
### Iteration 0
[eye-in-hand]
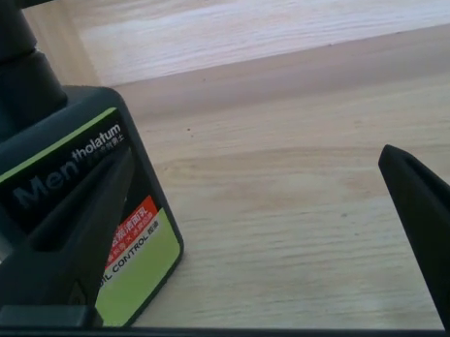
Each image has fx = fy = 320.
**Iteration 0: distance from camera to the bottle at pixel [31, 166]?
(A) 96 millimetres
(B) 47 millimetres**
(A) 96 millimetres

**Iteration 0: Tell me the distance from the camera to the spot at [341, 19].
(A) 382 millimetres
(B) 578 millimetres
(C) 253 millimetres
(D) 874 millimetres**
(A) 382 millimetres


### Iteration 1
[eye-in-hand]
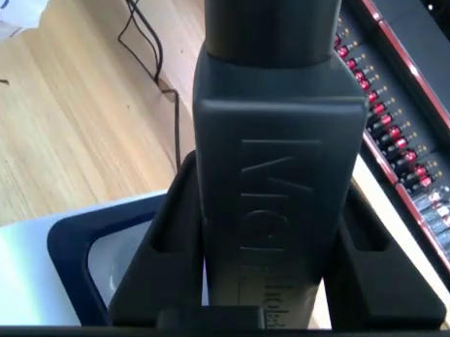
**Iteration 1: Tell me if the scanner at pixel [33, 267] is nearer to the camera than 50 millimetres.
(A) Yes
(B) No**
(B) No

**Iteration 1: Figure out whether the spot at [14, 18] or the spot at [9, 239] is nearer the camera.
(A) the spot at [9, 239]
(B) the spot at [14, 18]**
(A) the spot at [9, 239]


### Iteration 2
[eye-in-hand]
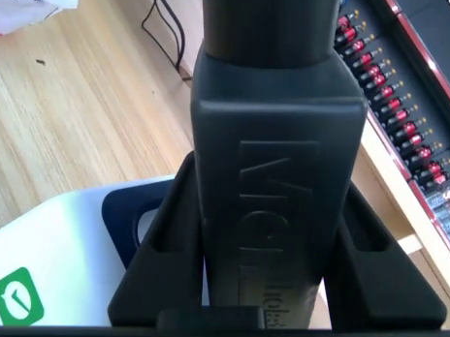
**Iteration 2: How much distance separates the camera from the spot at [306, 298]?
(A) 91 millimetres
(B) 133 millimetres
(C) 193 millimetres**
(A) 91 millimetres

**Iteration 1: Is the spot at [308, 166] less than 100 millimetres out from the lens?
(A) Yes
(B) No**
(A) Yes

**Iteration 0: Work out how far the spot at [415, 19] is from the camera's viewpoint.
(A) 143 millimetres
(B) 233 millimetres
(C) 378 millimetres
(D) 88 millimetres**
(C) 378 millimetres

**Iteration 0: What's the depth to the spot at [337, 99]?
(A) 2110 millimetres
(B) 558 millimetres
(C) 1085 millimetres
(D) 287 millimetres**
(D) 287 millimetres

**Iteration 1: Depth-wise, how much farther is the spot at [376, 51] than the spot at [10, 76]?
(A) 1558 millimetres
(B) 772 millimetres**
(A) 1558 millimetres

